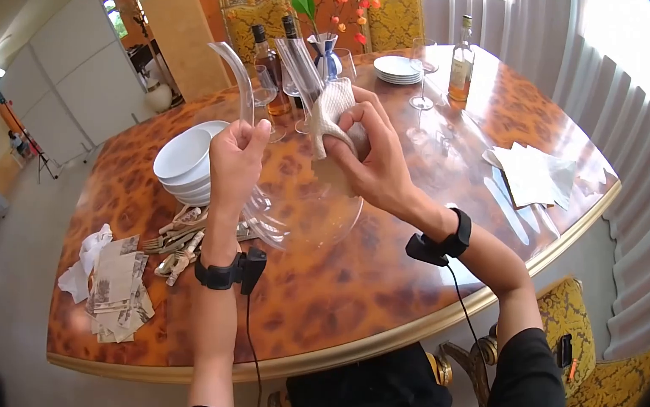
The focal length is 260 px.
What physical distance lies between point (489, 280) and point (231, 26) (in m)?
1.764

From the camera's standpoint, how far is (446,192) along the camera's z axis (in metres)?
0.542

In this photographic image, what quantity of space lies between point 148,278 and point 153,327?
0.403 ft

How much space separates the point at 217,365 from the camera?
298 mm

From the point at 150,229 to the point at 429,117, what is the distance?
848 millimetres

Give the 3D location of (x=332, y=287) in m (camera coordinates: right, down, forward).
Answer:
(0.016, 0.151, 0.457)

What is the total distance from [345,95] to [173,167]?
1.558 ft

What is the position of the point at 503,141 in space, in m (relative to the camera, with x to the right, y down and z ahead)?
(0.526, -0.170, 0.615)

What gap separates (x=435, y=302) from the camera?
16.23 inches

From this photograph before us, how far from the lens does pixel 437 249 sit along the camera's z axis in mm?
335

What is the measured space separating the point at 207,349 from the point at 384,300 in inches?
11.73

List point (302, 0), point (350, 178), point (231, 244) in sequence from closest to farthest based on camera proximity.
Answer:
point (350, 178)
point (231, 244)
point (302, 0)

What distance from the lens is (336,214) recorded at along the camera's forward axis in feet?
1.831

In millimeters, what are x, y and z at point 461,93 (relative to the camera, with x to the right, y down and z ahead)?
(461, -351, 720)

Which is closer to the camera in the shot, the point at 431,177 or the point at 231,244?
the point at 231,244

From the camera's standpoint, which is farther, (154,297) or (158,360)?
(154,297)

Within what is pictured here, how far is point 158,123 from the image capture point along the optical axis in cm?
92.2

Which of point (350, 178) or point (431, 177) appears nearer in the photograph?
point (350, 178)

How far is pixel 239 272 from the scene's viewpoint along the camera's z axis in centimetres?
33.2

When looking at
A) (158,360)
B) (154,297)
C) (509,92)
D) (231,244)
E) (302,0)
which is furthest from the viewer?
(509,92)

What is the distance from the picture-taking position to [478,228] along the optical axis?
324mm

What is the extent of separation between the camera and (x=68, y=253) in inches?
21.68

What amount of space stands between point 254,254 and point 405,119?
58.7 cm
